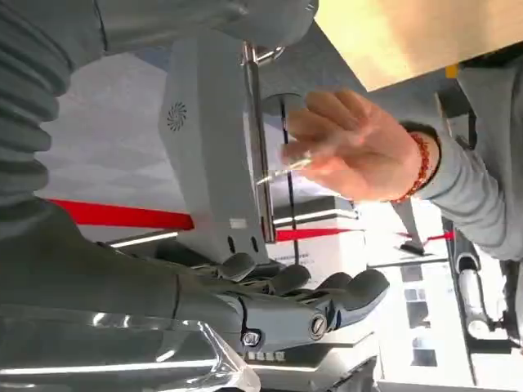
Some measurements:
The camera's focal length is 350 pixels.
What depth does the camera see the spot at pixel (456, 119) at (inches)? Roughly 99.2 inches from the viewpoint.
Tell me how far into the scene the spot at pixel (189, 150) sits, measured from the camera. Measure in inches. Approximately 41.9 inches.
How far back from the lens is the spot at pixel (518, 354) (inches)? About 56.4 inches.
If you measured from the camera, would the spot at pixel (494, 299) or the spot at pixel (190, 225) be closer? the spot at pixel (190, 225)
the spot at pixel (198, 206) further from lens than the spot at pixel (517, 165) yes
Between the spot at pixel (189, 150) and the spot at pixel (494, 299), how far is it (inches)? They're about 59.9 inches apart.
